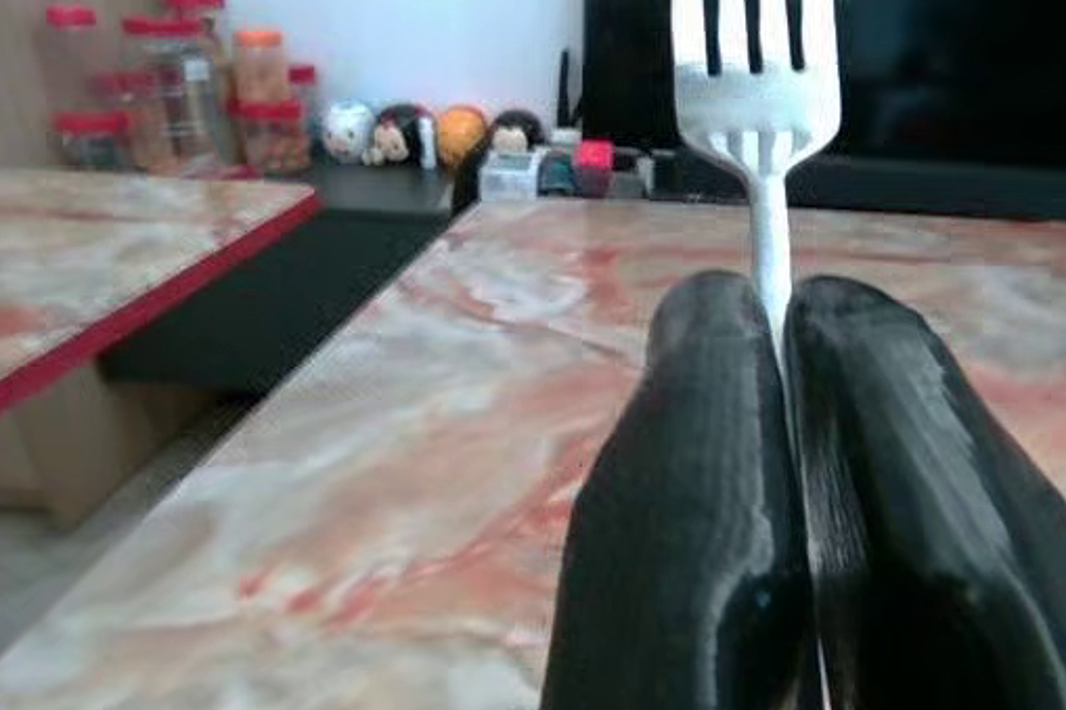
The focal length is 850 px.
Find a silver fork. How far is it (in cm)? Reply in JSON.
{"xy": [754, 124], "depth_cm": 11.8}
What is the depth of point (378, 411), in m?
0.419
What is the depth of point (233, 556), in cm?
31.7
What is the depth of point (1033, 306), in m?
0.581
